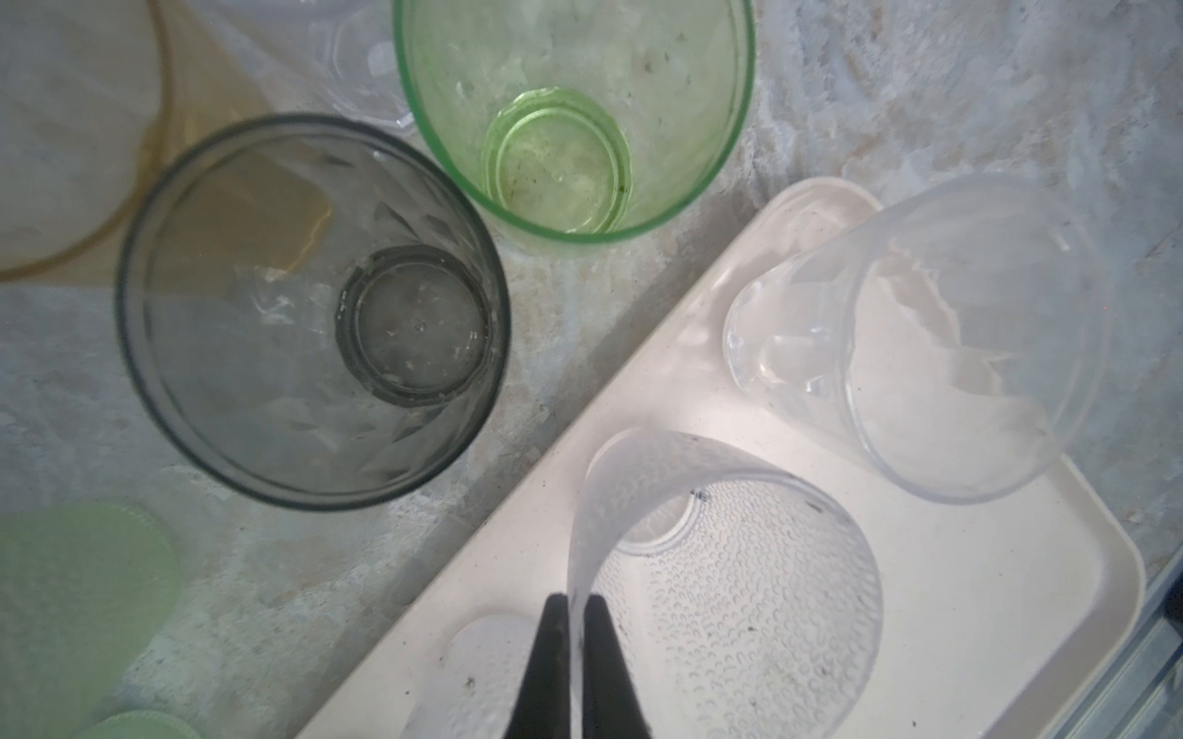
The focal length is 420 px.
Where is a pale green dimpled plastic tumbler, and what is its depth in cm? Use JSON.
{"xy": [581, 103], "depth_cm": 16.0}
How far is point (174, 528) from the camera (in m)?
0.157
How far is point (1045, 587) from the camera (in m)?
0.207
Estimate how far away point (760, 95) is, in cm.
16.9
